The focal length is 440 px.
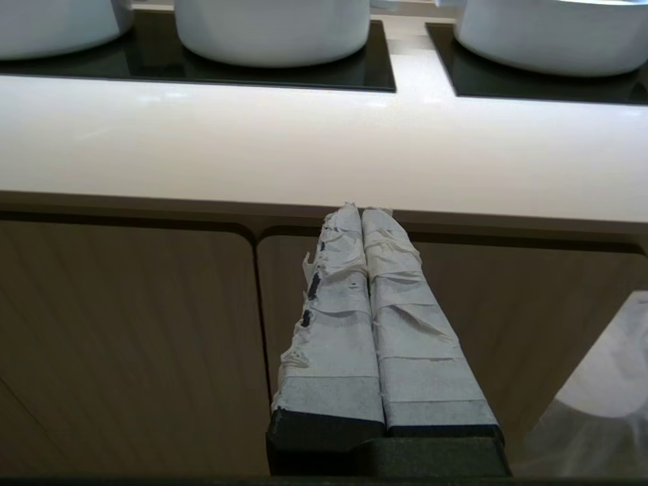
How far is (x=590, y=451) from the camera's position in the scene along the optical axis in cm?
72.5

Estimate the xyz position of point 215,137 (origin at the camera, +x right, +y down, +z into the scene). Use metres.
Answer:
(-0.124, -0.121, 0.505)

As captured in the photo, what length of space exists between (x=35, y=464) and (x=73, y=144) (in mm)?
721

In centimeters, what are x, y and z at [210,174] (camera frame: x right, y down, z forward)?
(-11.5, -7.0, 44.6)

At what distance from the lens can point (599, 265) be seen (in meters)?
0.439

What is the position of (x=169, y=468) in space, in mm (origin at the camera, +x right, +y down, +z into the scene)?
(-286, 418, 804)

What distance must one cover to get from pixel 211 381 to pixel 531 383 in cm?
43.5

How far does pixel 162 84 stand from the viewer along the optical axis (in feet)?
2.007

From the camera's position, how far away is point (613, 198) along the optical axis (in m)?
0.435

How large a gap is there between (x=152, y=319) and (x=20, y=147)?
240 millimetres

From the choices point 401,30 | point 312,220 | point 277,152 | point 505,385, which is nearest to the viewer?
point 312,220

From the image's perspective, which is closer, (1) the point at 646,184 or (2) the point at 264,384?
(1) the point at 646,184

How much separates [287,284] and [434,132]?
0.254 m

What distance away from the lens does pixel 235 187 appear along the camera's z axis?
430 millimetres

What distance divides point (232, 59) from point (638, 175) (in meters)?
0.540

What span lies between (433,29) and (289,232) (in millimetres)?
616

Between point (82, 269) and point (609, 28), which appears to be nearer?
point (82, 269)

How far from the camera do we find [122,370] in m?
0.606

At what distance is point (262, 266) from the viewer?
0.460 m

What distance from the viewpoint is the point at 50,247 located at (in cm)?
45.9

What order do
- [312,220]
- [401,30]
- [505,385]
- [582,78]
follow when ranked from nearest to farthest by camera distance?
1. [312,220]
2. [505,385]
3. [582,78]
4. [401,30]

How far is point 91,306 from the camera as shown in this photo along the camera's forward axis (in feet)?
1.701
